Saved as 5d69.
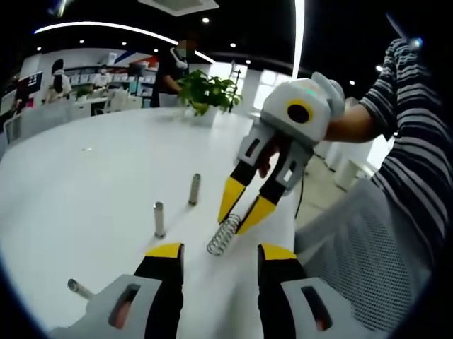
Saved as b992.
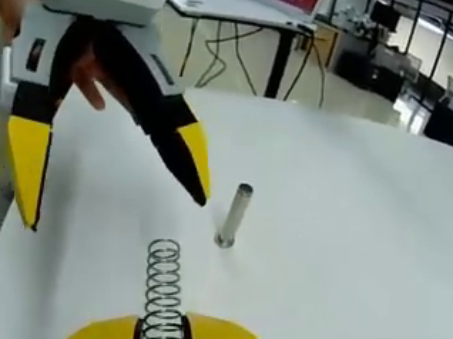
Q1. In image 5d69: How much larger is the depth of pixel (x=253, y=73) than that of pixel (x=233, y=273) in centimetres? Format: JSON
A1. {"result_cm": 374.6}

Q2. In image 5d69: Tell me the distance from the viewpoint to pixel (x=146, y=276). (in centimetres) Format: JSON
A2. {"result_cm": 6.0}

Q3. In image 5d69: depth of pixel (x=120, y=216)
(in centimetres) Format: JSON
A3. {"result_cm": 18.5}

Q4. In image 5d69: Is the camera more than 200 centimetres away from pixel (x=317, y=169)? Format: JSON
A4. {"result": true}

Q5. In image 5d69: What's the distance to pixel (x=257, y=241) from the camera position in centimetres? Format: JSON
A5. {"result_cm": 21.4}

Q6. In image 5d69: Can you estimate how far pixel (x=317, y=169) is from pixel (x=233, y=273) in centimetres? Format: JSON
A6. {"result_cm": 423.3}

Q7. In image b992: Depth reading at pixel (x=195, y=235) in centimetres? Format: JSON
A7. {"result_cm": 24.6}

